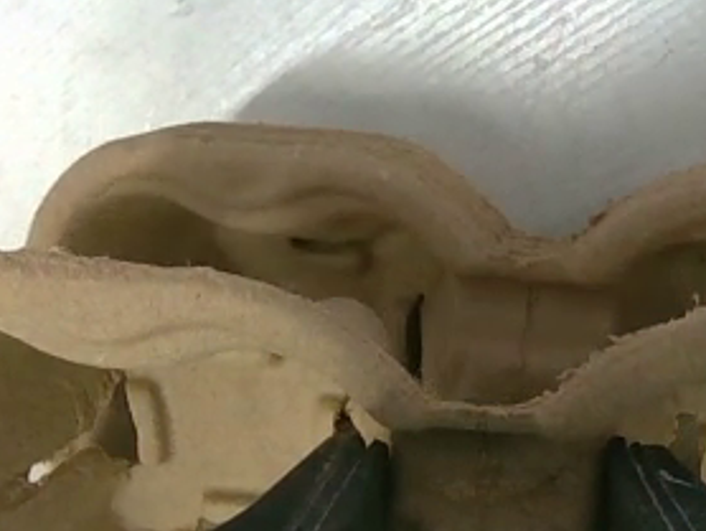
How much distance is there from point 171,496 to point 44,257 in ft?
0.21

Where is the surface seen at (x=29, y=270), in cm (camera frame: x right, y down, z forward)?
(-4.5, 0.1, 15.0)

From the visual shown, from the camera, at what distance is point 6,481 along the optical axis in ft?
0.61

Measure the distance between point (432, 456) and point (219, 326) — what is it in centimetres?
3.5

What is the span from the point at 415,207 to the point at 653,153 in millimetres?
72

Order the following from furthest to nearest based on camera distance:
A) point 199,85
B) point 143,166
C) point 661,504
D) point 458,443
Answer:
1. point 199,85
2. point 143,166
3. point 458,443
4. point 661,504

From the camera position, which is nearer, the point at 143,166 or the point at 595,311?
the point at 595,311

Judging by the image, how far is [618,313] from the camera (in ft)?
0.59

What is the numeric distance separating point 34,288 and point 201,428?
0.148 ft

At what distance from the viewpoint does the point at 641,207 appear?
174 mm

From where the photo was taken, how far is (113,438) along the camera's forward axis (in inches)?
8.08

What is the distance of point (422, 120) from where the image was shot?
0.797 feet

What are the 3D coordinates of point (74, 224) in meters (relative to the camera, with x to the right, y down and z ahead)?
(-0.054, -0.008, 0.208)

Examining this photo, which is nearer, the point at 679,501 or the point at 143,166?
the point at 679,501

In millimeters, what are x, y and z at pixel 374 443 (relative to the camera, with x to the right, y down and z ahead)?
(3, 24, 138)

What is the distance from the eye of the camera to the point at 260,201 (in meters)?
0.20

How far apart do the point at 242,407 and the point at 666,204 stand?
8.1cm

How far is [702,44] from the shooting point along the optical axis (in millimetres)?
215

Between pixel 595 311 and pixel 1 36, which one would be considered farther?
pixel 1 36

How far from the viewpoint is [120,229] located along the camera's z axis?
0.21 metres

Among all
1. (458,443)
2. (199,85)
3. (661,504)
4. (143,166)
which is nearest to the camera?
(661,504)

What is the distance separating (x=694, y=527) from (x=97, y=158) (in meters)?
0.14

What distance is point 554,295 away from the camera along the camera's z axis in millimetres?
183
